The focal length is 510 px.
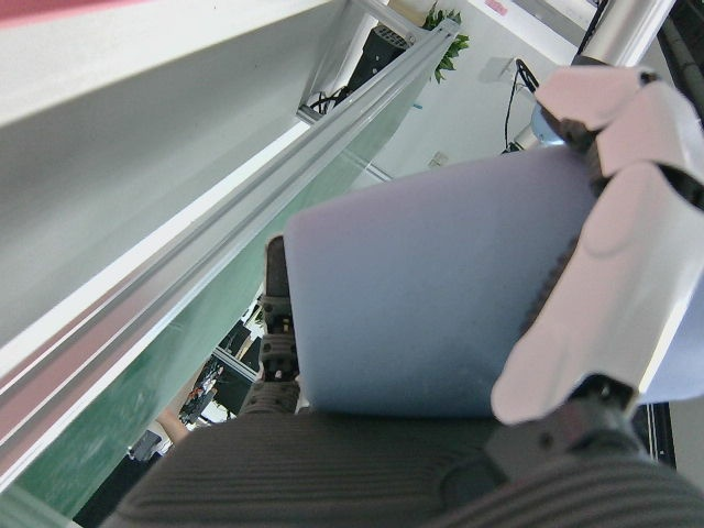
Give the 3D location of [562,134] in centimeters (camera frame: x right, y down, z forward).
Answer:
(4.0, -2.6, 9.9)

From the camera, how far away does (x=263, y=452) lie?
0.086m

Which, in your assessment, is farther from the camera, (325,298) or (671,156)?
(325,298)

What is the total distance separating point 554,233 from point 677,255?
0.089 ft

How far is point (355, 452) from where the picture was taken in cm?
8.6

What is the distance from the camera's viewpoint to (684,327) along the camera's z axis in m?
0.091

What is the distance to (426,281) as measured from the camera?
96 mm

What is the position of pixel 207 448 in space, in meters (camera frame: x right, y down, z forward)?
(-0.026, 0.032, 0.089)

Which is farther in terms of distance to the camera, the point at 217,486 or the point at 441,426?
the point at 441,426

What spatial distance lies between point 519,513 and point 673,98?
0.067 meters

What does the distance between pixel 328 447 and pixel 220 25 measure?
1.734ft

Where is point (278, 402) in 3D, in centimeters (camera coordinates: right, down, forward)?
(-2.2, 4.0, 15.0)

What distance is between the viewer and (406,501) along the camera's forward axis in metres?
0.073

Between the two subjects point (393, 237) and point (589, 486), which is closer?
point (589, 486)

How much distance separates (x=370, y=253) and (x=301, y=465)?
0.132ft

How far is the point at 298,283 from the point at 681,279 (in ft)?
0.216

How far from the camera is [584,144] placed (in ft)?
0.306

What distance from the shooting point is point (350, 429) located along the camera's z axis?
0.310 ft

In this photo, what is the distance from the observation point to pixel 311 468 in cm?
8.1

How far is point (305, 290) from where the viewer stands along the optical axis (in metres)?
0.103

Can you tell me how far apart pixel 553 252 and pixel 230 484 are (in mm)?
69
